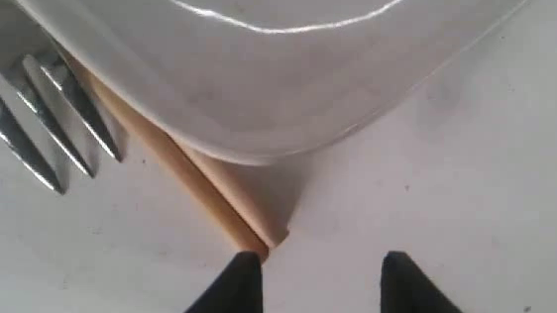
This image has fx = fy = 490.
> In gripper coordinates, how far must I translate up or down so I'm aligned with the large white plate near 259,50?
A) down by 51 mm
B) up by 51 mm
B
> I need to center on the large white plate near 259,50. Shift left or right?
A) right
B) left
B
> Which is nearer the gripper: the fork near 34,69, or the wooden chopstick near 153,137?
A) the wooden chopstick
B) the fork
A
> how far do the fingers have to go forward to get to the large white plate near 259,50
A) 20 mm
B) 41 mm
B
